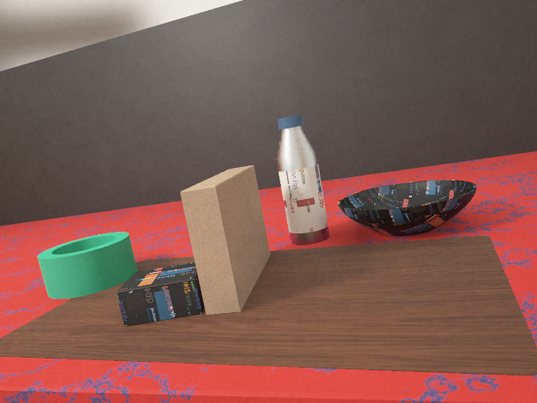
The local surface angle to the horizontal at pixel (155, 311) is 90°.
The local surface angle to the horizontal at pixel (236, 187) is 90°.
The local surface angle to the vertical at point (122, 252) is 0°.
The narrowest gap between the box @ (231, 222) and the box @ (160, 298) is 0.5 centimeters.
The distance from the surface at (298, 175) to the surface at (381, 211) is 11.2 centimeters.
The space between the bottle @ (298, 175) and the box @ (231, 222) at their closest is 4.3 centimeters.
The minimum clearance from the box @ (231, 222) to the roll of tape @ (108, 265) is 14.0 centimeters.
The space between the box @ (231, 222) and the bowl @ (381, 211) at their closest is 8.9 centimeters.
